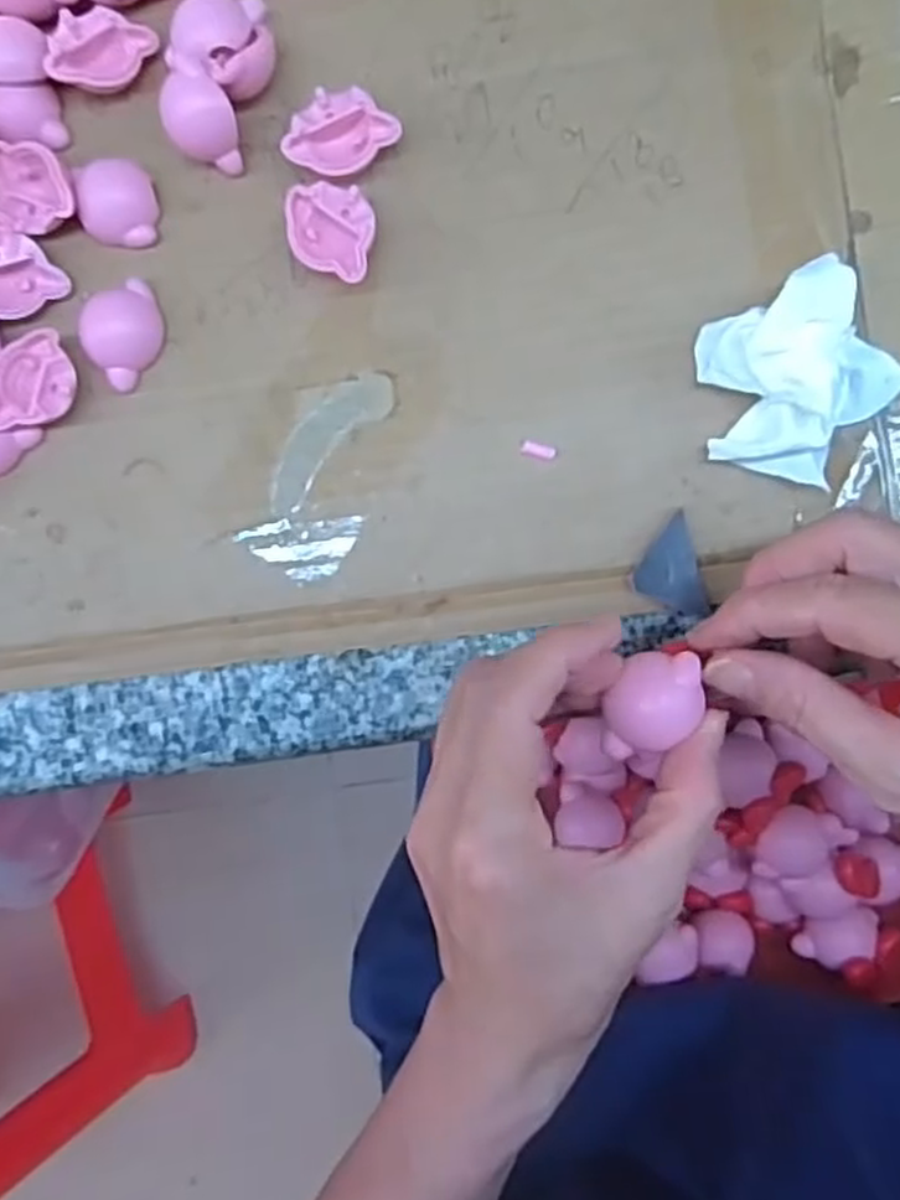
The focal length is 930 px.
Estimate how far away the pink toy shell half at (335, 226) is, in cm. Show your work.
Edge pixels: (352, 184), (351, 284)
Actual span ≈ 3.4 cm
Span in pixels = sqrt((352 - 351)^2 + (284 - 184)^2) = 100 px
Depth = focal length * actual span / span in pixels = 930 * 3.4 / 100 = 31.6 cm
